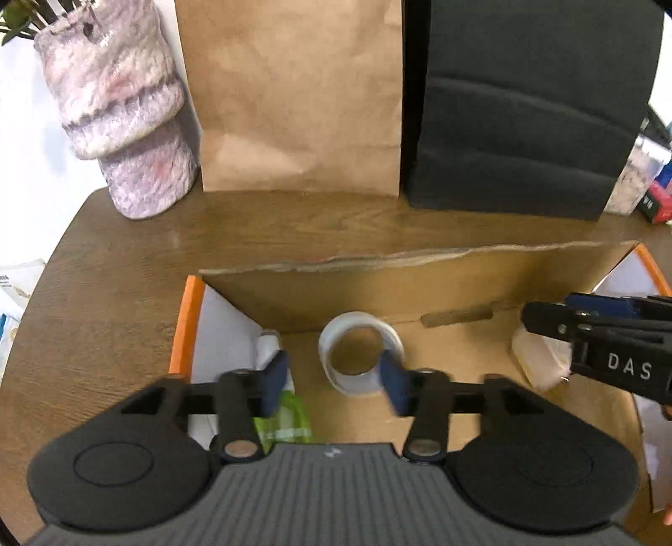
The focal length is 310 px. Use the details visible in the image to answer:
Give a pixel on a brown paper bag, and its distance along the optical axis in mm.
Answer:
(294, 96), 238 mm

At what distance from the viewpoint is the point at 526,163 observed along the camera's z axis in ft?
0.785

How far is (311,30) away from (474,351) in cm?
27.4

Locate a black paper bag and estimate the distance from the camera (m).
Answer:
(529, 104), 0.194 m

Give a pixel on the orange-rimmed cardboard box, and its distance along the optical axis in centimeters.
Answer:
[190,319], 13.9 centimeters

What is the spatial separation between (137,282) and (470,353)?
27.8cm

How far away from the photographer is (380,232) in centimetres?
26.9

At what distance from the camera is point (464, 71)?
18.4 cm

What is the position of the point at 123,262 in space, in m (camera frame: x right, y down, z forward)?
(-0.208, -0.018, 0.259)

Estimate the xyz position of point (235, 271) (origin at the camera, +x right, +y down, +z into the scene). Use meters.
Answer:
(-0.051, -0.004, 0.158)

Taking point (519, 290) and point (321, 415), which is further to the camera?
point (519, 290)

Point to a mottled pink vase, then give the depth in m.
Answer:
(122, 104), 0.190 m

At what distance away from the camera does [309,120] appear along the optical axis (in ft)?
0.829

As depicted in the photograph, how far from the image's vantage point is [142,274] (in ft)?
0.816

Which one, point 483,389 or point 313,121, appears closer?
point 483,389

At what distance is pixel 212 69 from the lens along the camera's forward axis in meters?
0.228

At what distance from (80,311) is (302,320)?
8.75 inches

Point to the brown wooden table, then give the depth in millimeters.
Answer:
(109,269), 255 millimeters

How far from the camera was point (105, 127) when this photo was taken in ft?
0.635

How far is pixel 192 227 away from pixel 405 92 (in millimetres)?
234

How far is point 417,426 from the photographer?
0.069 m
